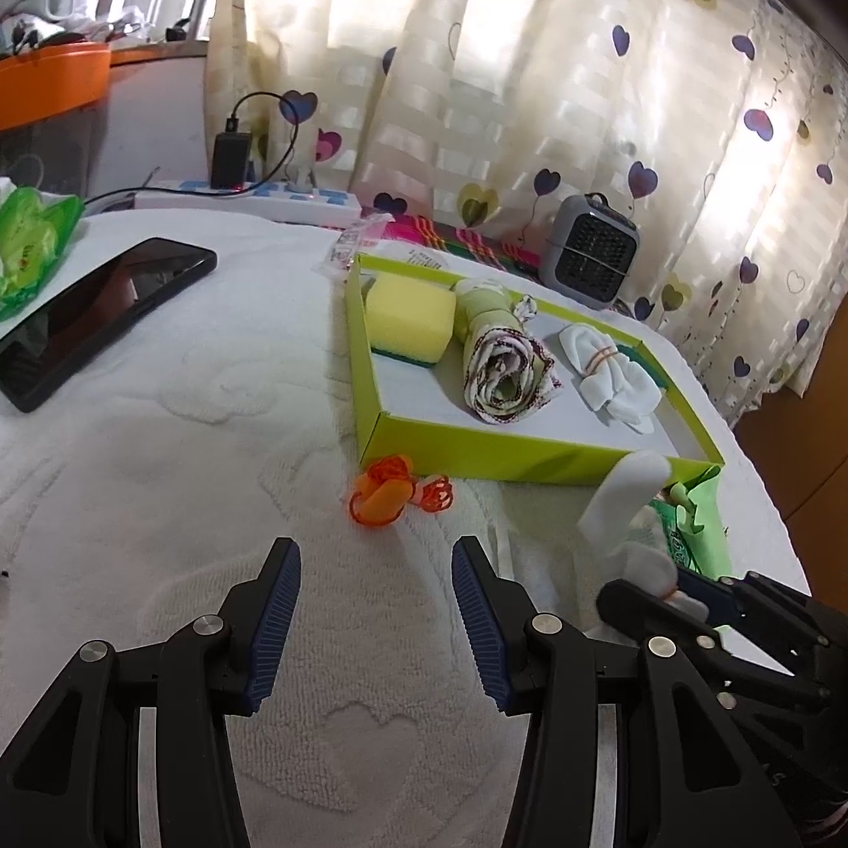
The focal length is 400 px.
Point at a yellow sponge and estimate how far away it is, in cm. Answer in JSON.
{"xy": [409, 313], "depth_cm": 20.9}
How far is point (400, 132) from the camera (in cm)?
38.2
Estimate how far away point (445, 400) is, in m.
0.214
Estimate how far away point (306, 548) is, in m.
0.146
